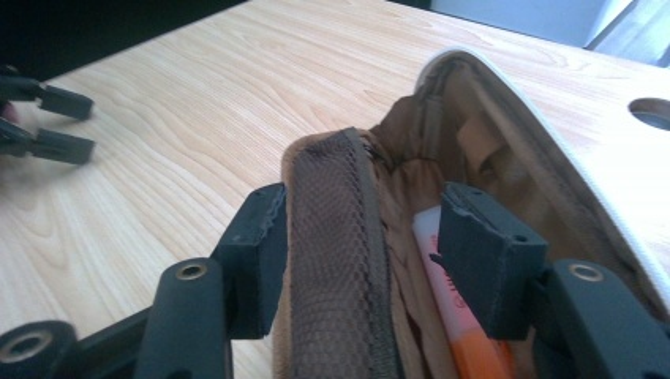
(1) Out of the spot at pixel (272, 299) and the spot at pixel (157, 223), which one is the farther away? Answer in a sentence.
Solution: The spot at pixel (157, 223) is further away.
(2) distance from the spot at pixel (157, 223) to the spot at pixel (354, 157)? I need it in millimeters. Answer in a sentence.
Solution: The distance is about 156 mm.
(3) which of the spot at pixel (354, 157) and the spot at pixel (65, 81) does the camera see from farther away
Answer in a sentence.
Solution: The spot at pixel (65, 81), it's more distant.
(4) What distance separates the spot at pixel (588, 283) from the camera? I need it in millimeters. Tell me briefly.
Solution: Roughly 62 mm from the viewpoint.
(5) How far is the spot at pixel (272, 299) to the spot at pixel (65, 81)? I need it in millimeters. Tell me briefly.
Solution: Close to 480 mm.
(6) Quick one: depth of the spot at pixel (67, 316)? I need it in millimeters. Answer in a sentence.
Solution: It's roughly 206 mm from the lens.
(7) depth of the spot at pixel (582, 341)
I need it in millimeters. Tell me briefly.
Solution: 53 mm.
(8) Next, the distance between the spot at pixel (67, 316) and the spot at pixel (588, 283). I need it in millimeters. Tell me briefly.
Solution: Around 260 mm, point to point.
